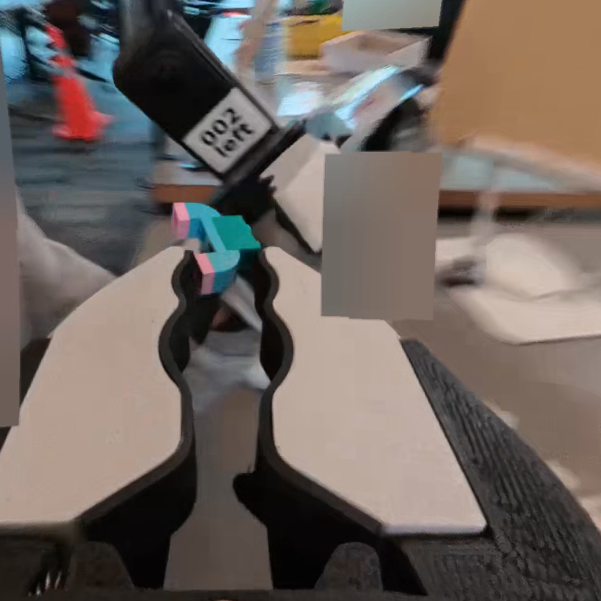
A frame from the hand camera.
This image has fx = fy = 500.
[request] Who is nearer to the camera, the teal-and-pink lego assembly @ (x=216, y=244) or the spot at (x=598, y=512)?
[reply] teal-and-pink lego assembly @ (x=216, y=244)
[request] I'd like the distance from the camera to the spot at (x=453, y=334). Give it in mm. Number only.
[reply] 592
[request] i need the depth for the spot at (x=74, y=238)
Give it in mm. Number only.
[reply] 2152
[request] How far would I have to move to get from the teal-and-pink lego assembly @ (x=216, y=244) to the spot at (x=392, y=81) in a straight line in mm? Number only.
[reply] 801
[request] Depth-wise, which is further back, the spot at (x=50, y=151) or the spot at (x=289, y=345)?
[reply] spot at (x=50, y=151)
